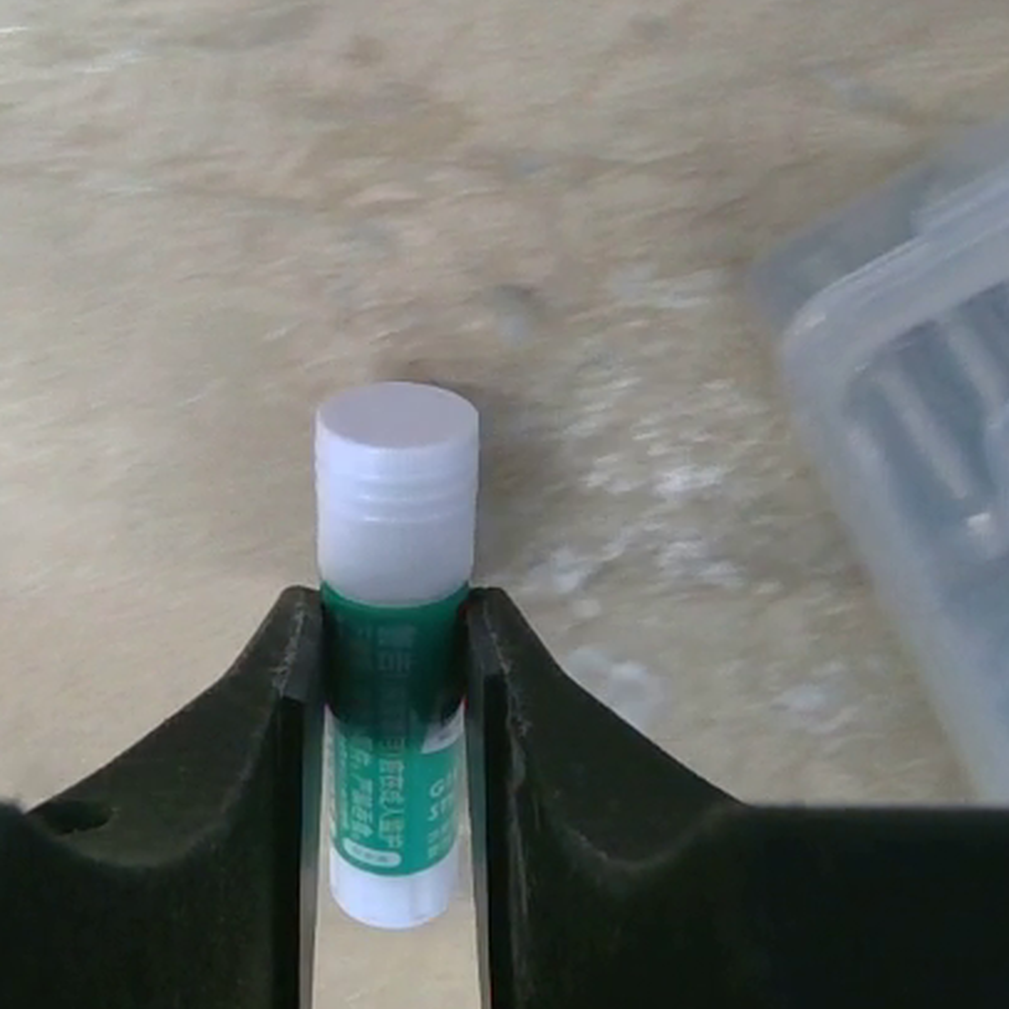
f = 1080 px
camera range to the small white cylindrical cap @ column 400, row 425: 5 inches
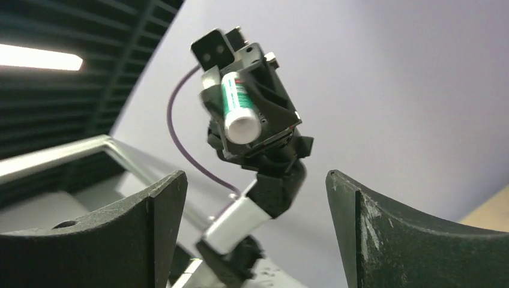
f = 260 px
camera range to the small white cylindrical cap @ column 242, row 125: 6 inches
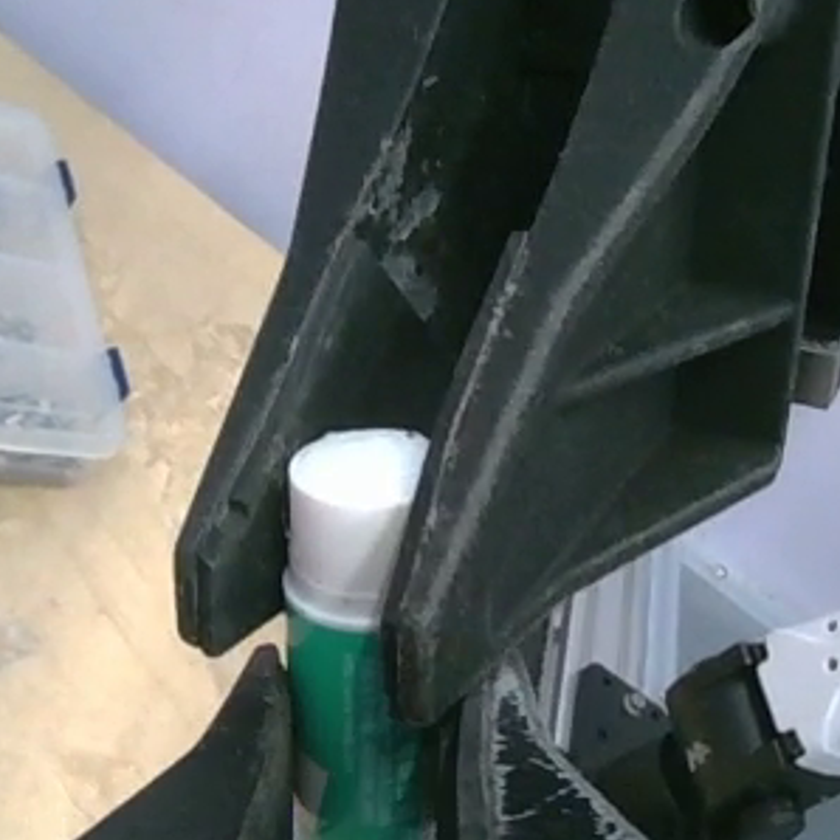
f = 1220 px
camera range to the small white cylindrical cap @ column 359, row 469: 5 inches
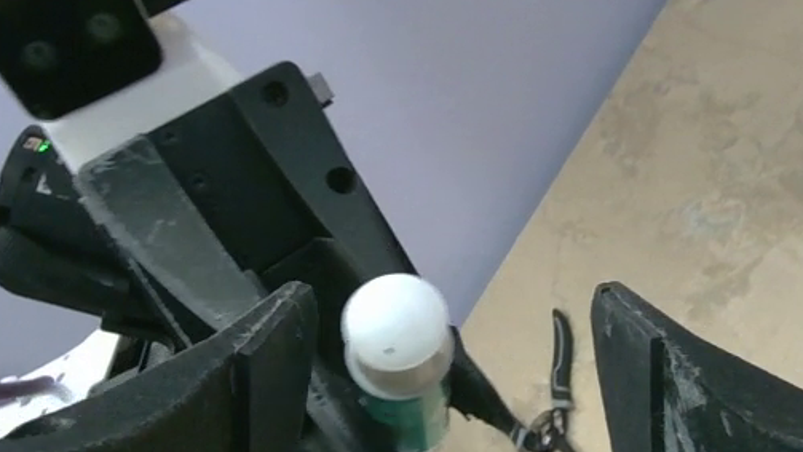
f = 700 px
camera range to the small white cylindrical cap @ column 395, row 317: 5 inches
